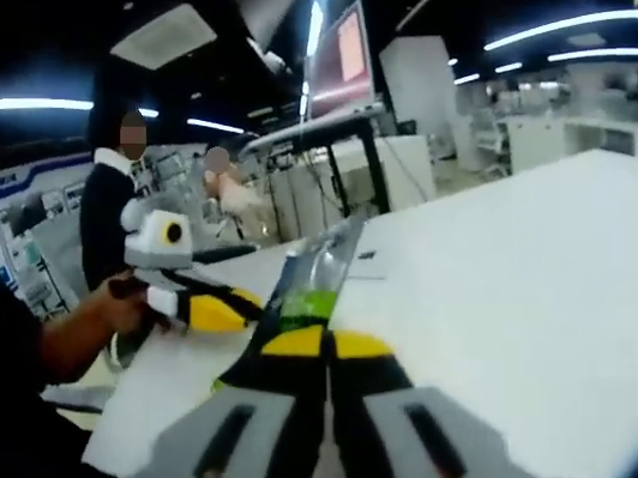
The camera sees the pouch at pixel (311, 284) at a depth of 147 mm.
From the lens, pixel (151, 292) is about 197 mm away.
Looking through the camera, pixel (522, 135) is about 1801 mm away.
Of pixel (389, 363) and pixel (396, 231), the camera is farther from pixel (396, 231).
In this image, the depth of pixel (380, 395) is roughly 68 mm.
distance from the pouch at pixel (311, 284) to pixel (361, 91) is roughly 431 mm
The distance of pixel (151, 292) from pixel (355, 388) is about 210 mm.
